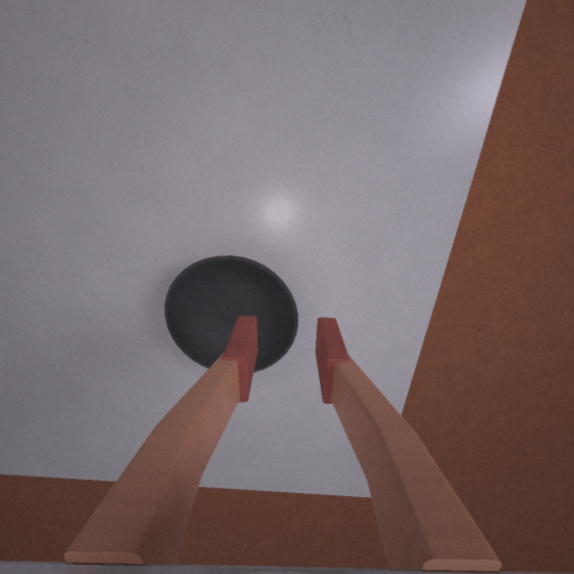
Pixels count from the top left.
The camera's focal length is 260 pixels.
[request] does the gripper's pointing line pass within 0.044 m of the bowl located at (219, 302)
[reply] No
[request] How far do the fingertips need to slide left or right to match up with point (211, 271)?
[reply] 0.073 m to the left
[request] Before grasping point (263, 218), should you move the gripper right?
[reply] No
